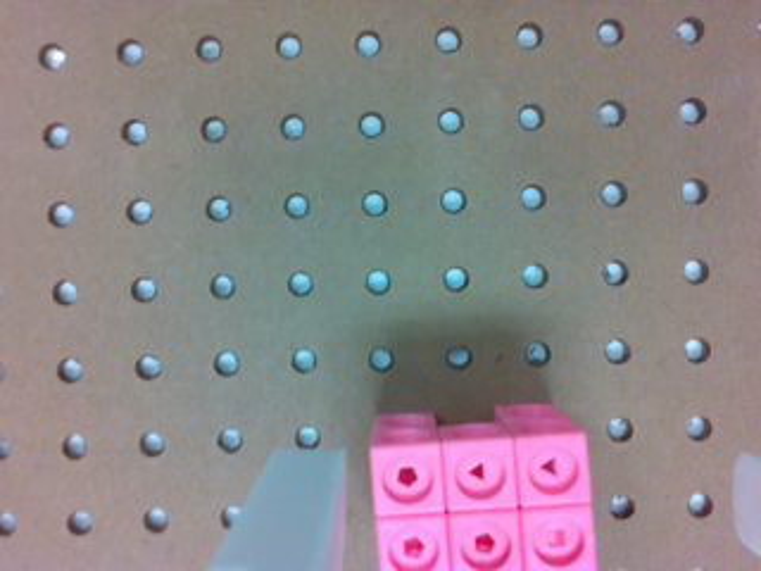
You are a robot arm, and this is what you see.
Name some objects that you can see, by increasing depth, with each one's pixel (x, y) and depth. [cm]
1. pink toy block: [405, 453]; 19.7 cm
2. pink toy block: [552, 455]; 19.7 cm
3. pink toy block: [479, 472]; 19.8 cm
4. pink toy block: [555, 538]; 19.9 cm
5. pink toy block: [414, 543]; 20.1 cm
6. pink toy block: [486, 541]; 20.3 cm
7. pink toy block: [531, 410]; 22.6 cm

